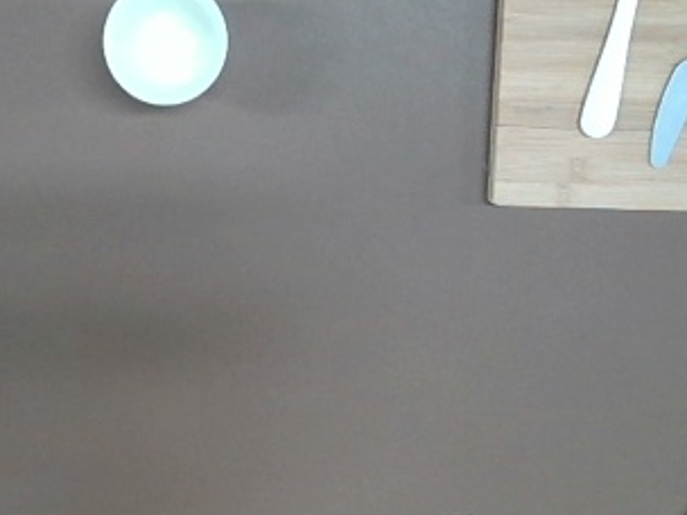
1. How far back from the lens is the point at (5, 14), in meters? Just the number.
0.580
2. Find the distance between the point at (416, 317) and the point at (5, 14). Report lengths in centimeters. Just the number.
36.3
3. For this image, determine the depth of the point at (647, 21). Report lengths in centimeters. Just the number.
60.0
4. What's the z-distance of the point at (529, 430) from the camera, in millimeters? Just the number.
666
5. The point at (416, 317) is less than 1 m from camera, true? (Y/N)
Y
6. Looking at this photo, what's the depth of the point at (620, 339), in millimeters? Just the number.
658
